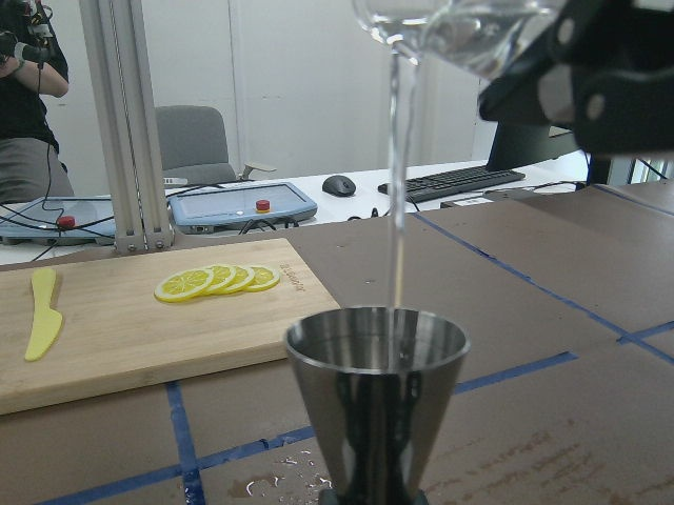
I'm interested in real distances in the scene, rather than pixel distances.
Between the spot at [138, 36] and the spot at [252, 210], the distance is 518 millimetres.
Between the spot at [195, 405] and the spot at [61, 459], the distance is 89 millimetres.
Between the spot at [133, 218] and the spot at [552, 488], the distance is 518 millimetres.
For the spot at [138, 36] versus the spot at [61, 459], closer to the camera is the spot at [61, 459].
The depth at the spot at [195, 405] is 360 millimetres.
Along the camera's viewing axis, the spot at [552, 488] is 294 millimetres out.
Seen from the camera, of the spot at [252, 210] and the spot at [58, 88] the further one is the spot at [58, 88].
